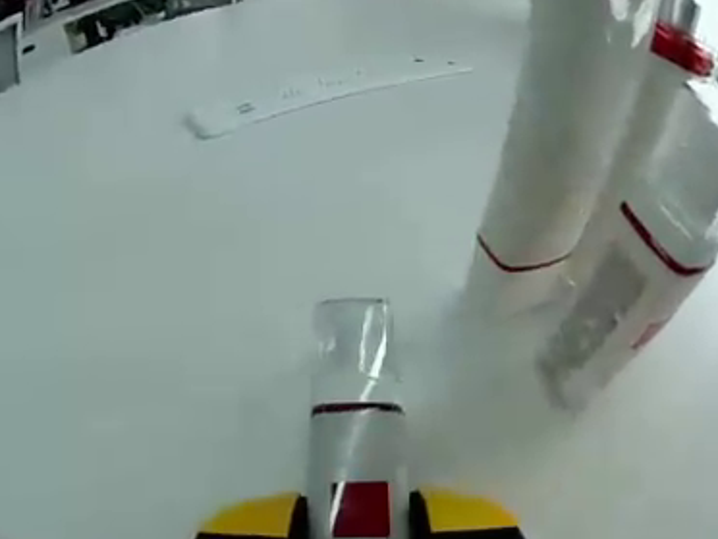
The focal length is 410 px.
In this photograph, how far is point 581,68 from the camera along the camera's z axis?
0.087 metres

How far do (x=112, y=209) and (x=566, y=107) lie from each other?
9.46 inches

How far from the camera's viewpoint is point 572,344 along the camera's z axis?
12.3 centimetres

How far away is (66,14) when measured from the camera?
1515 millimetres

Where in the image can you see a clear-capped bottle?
(641, 242)

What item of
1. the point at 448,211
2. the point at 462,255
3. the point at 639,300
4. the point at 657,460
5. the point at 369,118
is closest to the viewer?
the point at 639,300

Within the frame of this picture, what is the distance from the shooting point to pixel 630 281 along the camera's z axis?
9.4 cm

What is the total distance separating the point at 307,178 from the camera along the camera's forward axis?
0.765 ft

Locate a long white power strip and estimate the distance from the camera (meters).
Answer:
(313, 93), 0.320 meters

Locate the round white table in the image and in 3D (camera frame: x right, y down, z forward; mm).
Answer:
(101,290), at (-127, 8, 173)

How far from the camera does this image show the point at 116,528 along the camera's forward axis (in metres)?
0.101

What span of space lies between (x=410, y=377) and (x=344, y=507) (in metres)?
0.064

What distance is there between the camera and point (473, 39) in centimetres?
48.8

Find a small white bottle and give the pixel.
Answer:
[358, 522]

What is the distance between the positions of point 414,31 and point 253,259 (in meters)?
0.461

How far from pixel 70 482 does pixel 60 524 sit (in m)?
0.018

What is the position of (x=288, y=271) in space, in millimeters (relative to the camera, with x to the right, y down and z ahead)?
(-32, 1, 183)

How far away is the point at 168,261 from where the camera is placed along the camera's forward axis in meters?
0.186

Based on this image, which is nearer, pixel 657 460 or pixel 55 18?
pixel 657 460

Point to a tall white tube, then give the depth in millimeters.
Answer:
(564, 97), 94 millimeters

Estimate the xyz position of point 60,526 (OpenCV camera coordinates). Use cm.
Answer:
(-11.0, 9.2, 9.7)
